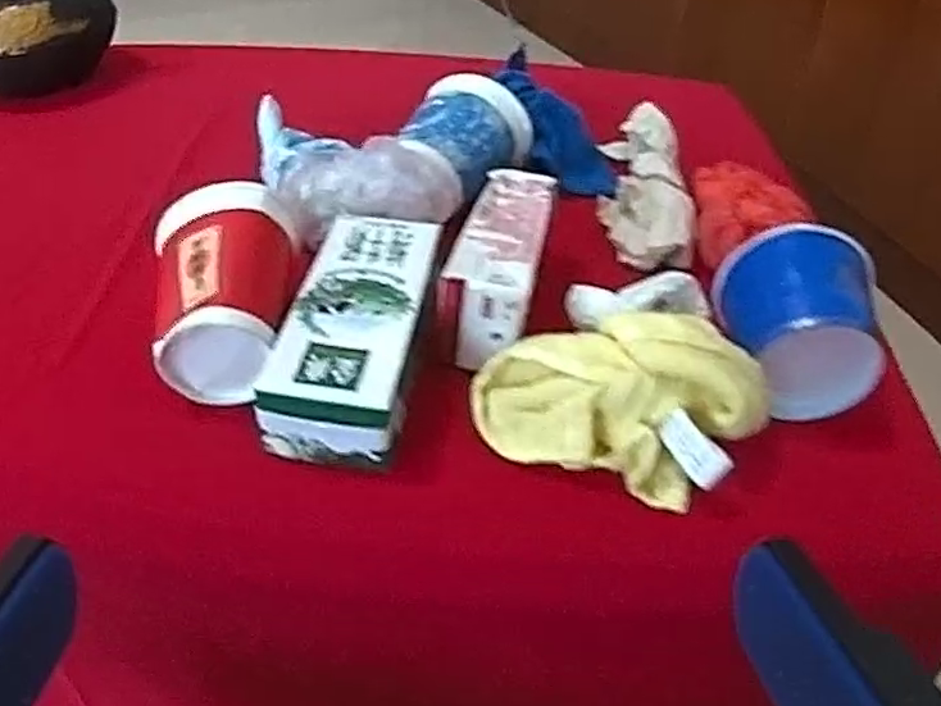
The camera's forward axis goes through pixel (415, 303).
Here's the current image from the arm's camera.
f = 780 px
What would the coordinates of the black teapot be in the camera's reference frame (x forward, y left, z up), in millimetres? -> 543, 285, 218
